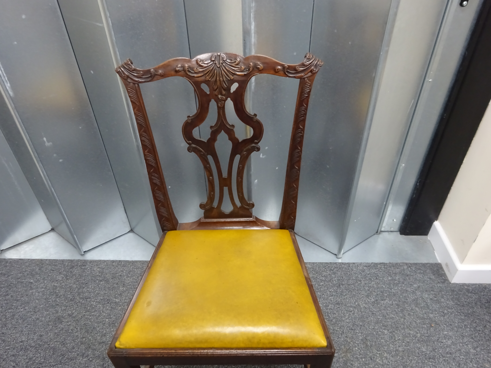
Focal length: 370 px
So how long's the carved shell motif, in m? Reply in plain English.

Roughly 0.221 meters at its longest.

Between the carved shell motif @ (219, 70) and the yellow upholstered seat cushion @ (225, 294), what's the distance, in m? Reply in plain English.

approx 0.570 meters

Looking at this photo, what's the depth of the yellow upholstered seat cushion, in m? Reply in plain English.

0.938 meters or so.

